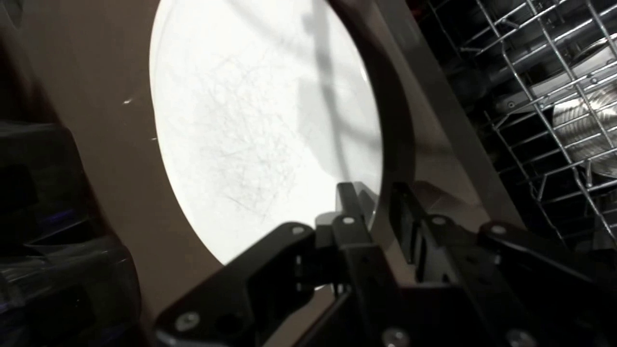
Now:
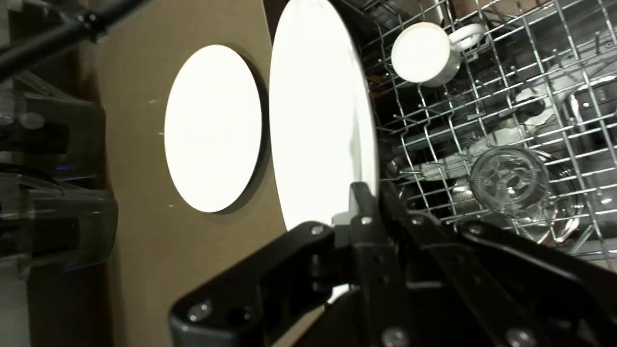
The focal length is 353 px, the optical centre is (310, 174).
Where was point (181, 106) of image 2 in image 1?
[174, 92]
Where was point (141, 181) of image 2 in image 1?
[150, 216]
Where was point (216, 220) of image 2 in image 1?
hidden
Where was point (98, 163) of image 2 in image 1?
[86, 201]
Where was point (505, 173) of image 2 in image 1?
out of view
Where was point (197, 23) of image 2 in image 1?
out of view
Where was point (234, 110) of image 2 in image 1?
[278, 70]
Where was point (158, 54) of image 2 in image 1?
[111, 20]
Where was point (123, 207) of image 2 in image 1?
[138, 253]
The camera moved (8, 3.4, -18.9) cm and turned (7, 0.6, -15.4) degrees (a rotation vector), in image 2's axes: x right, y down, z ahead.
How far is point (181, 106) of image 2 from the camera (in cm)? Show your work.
Same point in image 1: (174, 92)
Lens distortion: small
With the camera's turn undone = (174, 92) rotated by (-7, -0.6, 15.4) degrees = (194, 103)
Parallax in x = 194 - 181 = 13 px
Pixels from centre = 194 - 310 = -116 px
Depth = (focal length · move right - pixels from centre · move ahead) / parallax = (353 · 8 - (-116) · (-18.9)) / 13 = (2824 - 2192.4) / 13 = 631.6 / 13 = 48.6 cm
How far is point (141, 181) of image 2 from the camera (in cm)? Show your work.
Same point in image 1: (150, 216)
Lens distortion: small
With the camera's turn undone = (150, 216) rotated by (-7, -0.6, 15.4) degrees = (132, 214)
Parallax in y = 214 - 181 = 33 px
Pixels from centre = 214 - 174 = 40 px
Depth = (focal length · move down - pixels from centre · move ahead) / parallax = (353 · 3.4 - 40 · (-18.9)) / 33 = (1200.2 - (-756)) / 33 = 1956.2 / 33 = 59.3 cm
